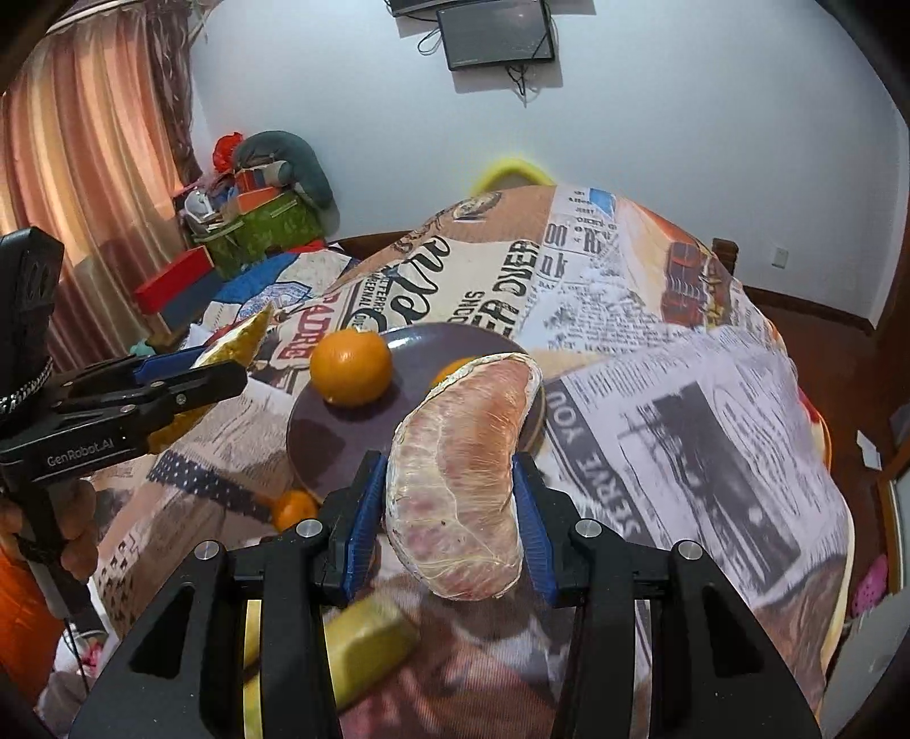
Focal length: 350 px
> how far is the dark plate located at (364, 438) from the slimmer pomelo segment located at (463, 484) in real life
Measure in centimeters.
15.7cm
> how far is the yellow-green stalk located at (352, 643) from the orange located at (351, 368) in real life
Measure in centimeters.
18.0cm
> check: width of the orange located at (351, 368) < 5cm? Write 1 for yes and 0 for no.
0
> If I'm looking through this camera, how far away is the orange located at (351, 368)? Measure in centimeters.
24.7cm
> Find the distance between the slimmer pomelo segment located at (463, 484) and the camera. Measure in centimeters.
11.1cm
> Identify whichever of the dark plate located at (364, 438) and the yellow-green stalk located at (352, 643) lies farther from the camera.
the dark plate
